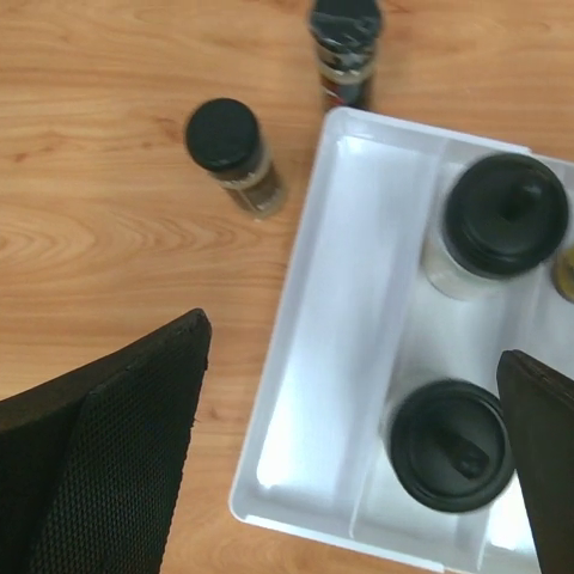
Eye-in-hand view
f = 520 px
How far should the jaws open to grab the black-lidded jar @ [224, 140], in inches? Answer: Looks like 1.4 in.
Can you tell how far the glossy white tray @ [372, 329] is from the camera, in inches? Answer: Roughly 14.2 in.
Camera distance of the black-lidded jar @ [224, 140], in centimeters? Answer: It's 27.1 cm away.
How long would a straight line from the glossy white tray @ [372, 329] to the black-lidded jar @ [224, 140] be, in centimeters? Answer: 16.0 cm
